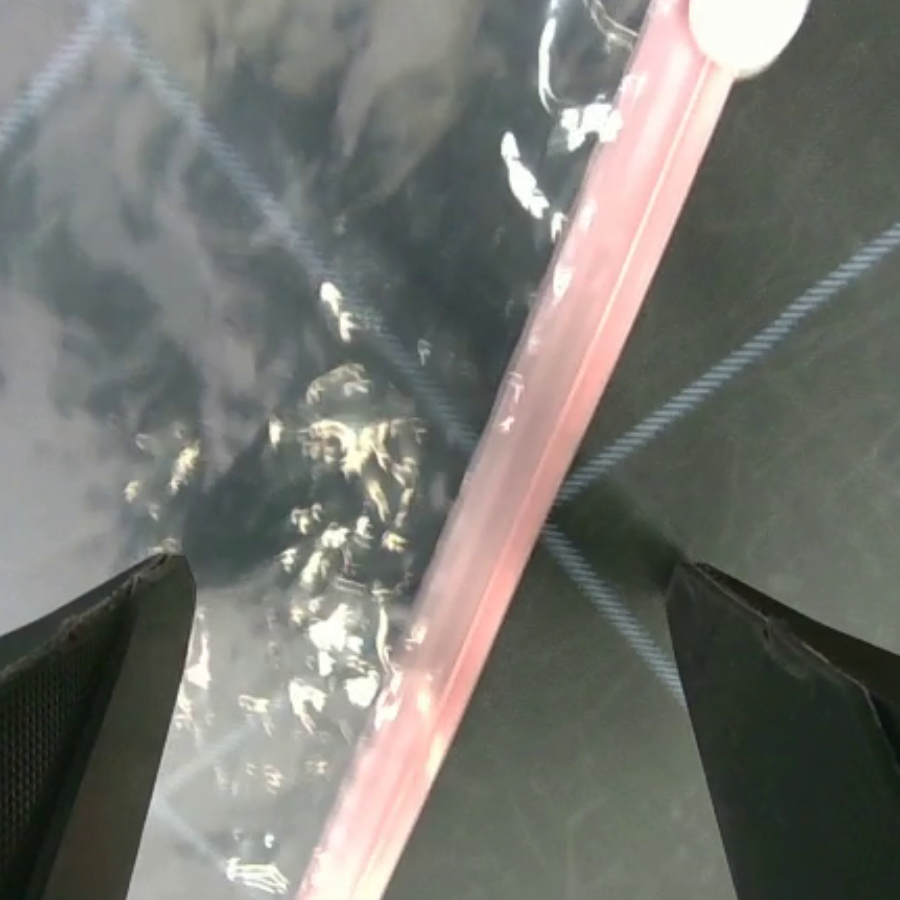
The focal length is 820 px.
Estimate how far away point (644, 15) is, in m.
0.123
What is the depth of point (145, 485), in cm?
15.3
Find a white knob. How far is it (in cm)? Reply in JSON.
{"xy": [750, 3], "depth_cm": 11.9}
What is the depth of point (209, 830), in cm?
17.8
